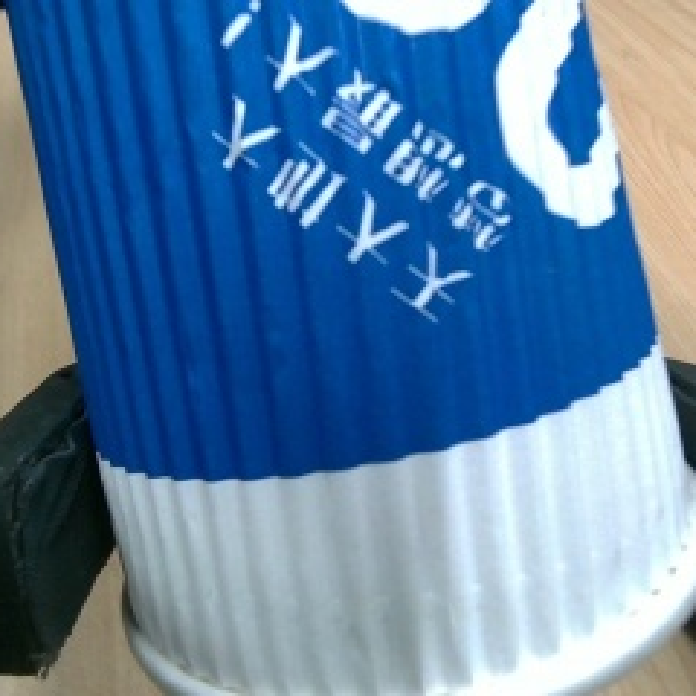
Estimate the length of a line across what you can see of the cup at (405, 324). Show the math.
Actual span: about 5.7 cm
Edges: (86, 385), (642, 279)
Span in the image = sqrt((642 - 86)^2 + (385 - 279)^2) = 566 px
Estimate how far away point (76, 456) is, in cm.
7.4
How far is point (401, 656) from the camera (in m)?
0.06
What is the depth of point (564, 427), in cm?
5.6
